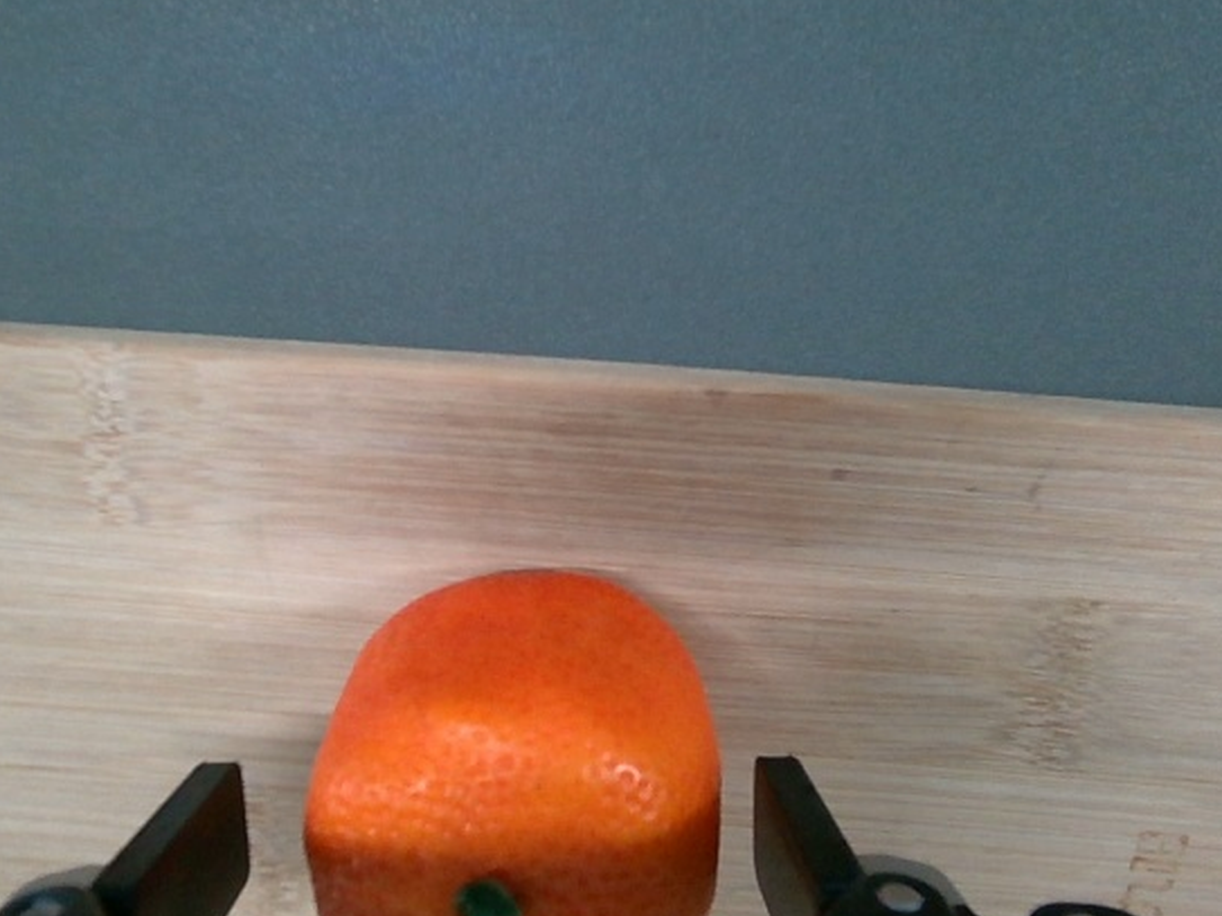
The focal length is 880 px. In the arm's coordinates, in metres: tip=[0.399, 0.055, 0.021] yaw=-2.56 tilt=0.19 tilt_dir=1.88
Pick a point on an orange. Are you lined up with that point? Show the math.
Orange: pixel (514, 797)
Where the gripper would land: (503, 816)
Gap right in the image ≈ 0.007 m
Gap up in the image ≈ 0.031 m
Image right, in the arm's axes = (cos(yaw), sin(yaw)) = (cos(-2.56), sin(-2.56)) = (-0.836, -0.549)
Image up, in the arm's axes = (-sin(yaw), cos(yaw)) = (0.549, -0.836)
Move = gap right × image right + gap up × image up = 0.007 × (-0.836, -0.549) + 0.031 × (0.549, -0.836) = (0.011, -0.030) m
Target = tip + move = (0.399, 0.055) + (0.011, -0.030) = (0.410, 0.025) m
Length of the move = √(0.011² + (-0.030)²) = 0.032 m
Lined up (within 0.02 m)? 0.032 ≥ 0.02, so no
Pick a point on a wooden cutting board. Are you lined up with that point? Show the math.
Wooden cutting board: pixel (124, 550)
Where the gripper would land: (503, 816)
Gap right in the image ≈ -0.074 m
Gap up in the image ≈ 0.048 m
Image right, in the arm's axes = (cos(yaw), sin(yaw)) = (cos(-2.56), sin(-2.56)) = (-0.836, -0.549)
Image up, in the arm's axes = (-sin(yaw), cos(yaw)) = (0.549, -0.836)
Move = gap right × image right + gap up × image up = -0.074 × (-0.836, -0.549) + 0.048 × (0.549, -0.836) = (0.088, 0.000) m
Target = tip + move = (0.399, 0.055) + (0.088, 0.000) = (0.487, 0.055) m
Length of the move = √(0.088² + 0.000²) = 0.088 m
Lined up (within 0.02 m)? 0.088 ≥ 0.02, so no
